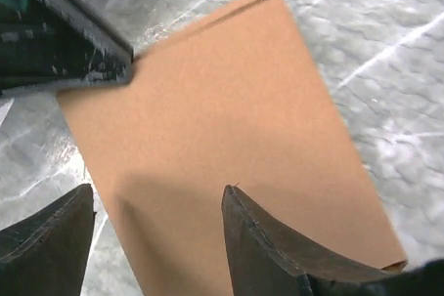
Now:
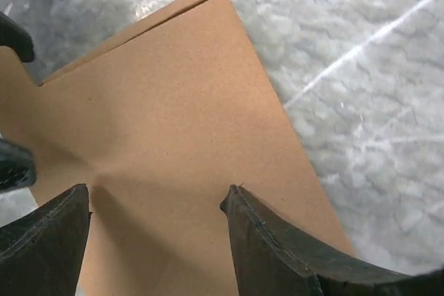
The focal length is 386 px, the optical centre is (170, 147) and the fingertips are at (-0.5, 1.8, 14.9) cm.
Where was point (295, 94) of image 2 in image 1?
[331, 89]
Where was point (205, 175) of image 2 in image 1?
[255, 165]
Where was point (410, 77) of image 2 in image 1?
[438, 77]
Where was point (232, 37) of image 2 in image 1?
[285, 34]
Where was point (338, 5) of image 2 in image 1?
[373, 10]
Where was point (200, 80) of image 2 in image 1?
[255, 73]
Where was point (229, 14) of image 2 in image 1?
[282, 12]
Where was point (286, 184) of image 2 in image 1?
[333, 173]
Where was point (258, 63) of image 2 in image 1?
[309, 58]
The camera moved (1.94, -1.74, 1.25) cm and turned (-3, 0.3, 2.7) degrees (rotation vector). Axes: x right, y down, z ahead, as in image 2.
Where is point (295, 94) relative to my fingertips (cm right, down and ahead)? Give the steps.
Match in image 1: (331, 89)
Lens distortion: small
Without the rotation = (331, 89) rotated by (3, -0.3, -2.7) degrees = (327, 61)
Disparity in y = 61 - 94 = -33 px
Pixels from centre = 61 - 147 = -86 px
Depth = (focal length × move down - pixels from centre × move ahead) / disparity = (386 × (-1.74) - (-86) × 1.25) / (-33) = (-671.64 - (-107.5)) / (-33) = -564.14 / (-33) = 17.1 cm
Right of the camera = (x - centre x) × depth / focal length = (295 - 170) × 17.1 / 386 = 5.5 cm
Down from the camera = (y - centre y) × depth / focal length = (94 - 147) × 17.1 / 386 = -2.3 cm
Offset = (right, down, depth) - fingertips = (5.5, -2.3, 17.1) - (-0.5, 1.8, 14.9) = (6.0, -4.1, 2.2) cm
Would closing now pinch that exact spot? no
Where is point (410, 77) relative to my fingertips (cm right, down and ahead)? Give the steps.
Match in image 1: (438, 77)
Lens distortion: small
Without the rotation = (438, 77) rotated by (3, -0.3, -2.7) degrees = (434, 44)
Disparity in y = 44 - 77 = -33 px
Pixels from centre = 44 - 147 = -103 px
Depth = (focal length × move down - pixels from centre × move ahead) / disparity = (386 × (-1.74) - (-103) × 1.25) / (-33) = (-671.64 - (-128.75)) / (-33) = -542.89 / (-33) = 16.5 cm
Right of the camera = (x - centre x) × depth / focal length = (410 - 170) × 16.5 / 386 = 10.3 cm
Down from the camera = (y - centre y) × depth / focal length = (77 - 147) × 16.5 / 386 = -3.0 cm
Offset = (right, down, depth) - fingertips = (10.3, -3.0, 16.5) - (-0.5, 1.8, 14.9) = (10.8, -4.8, 1.6) cm
Would closing now pinch that exact spot? no
